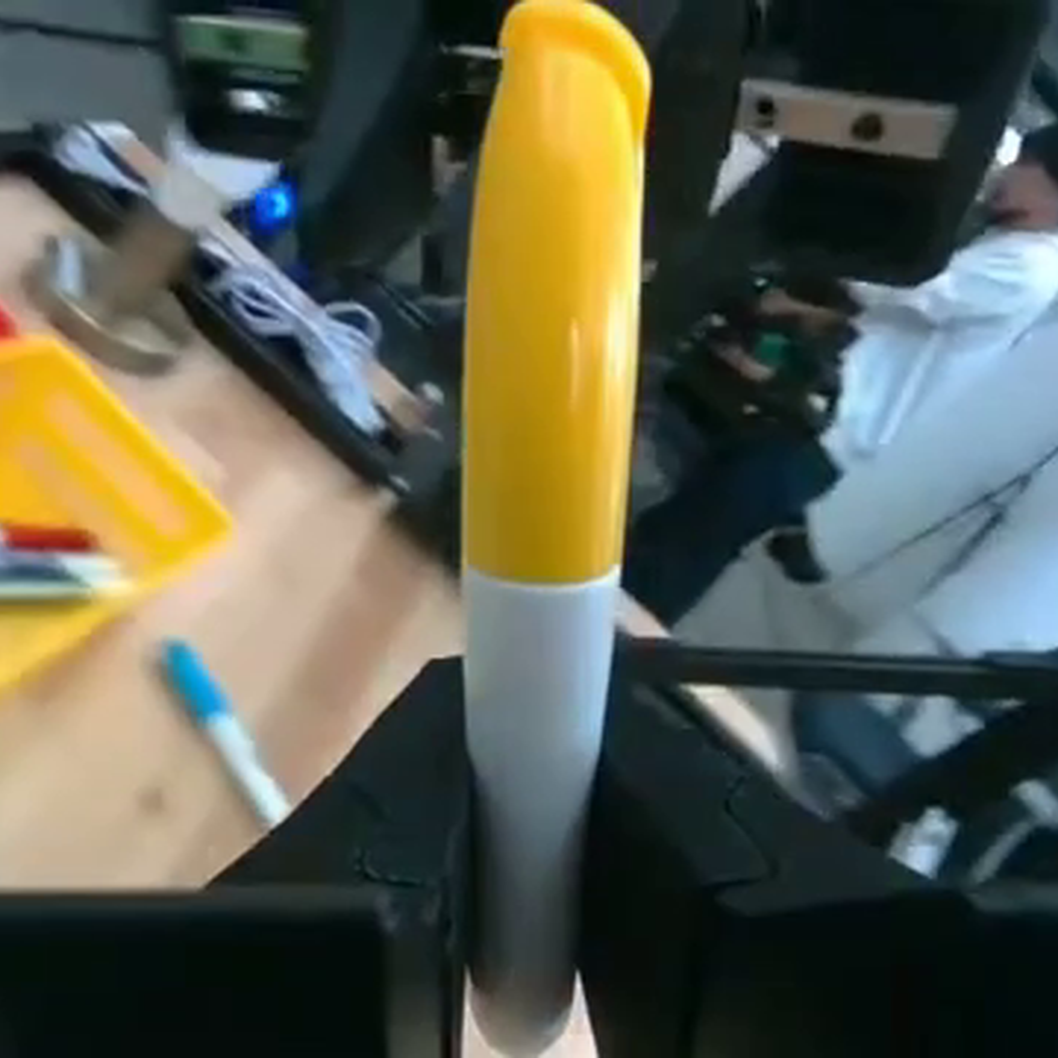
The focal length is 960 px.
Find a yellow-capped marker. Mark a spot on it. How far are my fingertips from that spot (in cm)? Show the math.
Where the fingertips would meet: at (515, 704), depth ≈ 11.0 cm
Yellow-capped marker: at (553, 283), depth ≈ 6.7 cm
Forward = object depth - fingertip depth = 6.7 - 11.0 = -4.3 cm
Right of the fingertips ≈ -0.1 cm
Down from the fingertips ≈ -3.7 cm
Distance = √(forward² + right² + down²) = √((-4.3)² + (-0.1)² + (-3.7)²) = 5.7 cm
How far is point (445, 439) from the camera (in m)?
0.703
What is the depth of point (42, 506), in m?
0.405
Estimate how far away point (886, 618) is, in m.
4.437
